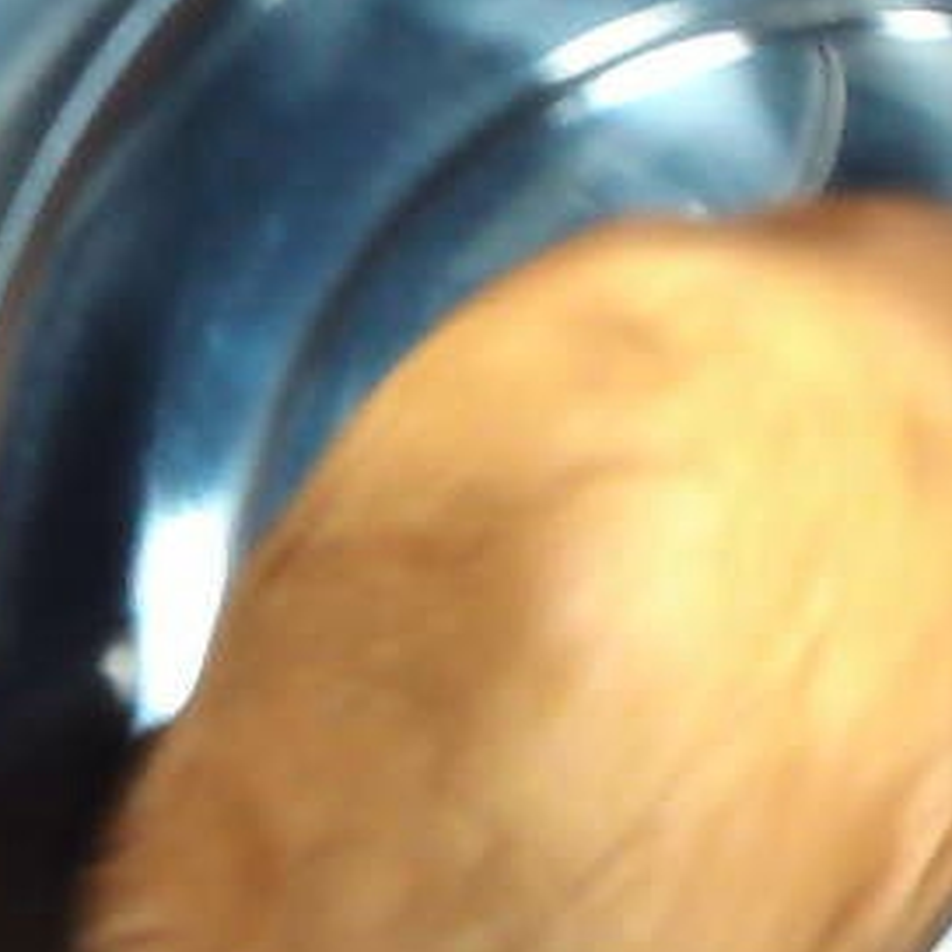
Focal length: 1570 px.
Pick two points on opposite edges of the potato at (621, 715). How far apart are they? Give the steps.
Physical span ≈ 4.8 cm
Endpoints: (307, 483), (932, 944)
Span in pixels = √((932 - 307)² + (944 - 483)²) = 777 px
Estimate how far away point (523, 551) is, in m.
0.093
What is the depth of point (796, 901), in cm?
8.5
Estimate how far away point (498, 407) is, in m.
0.101
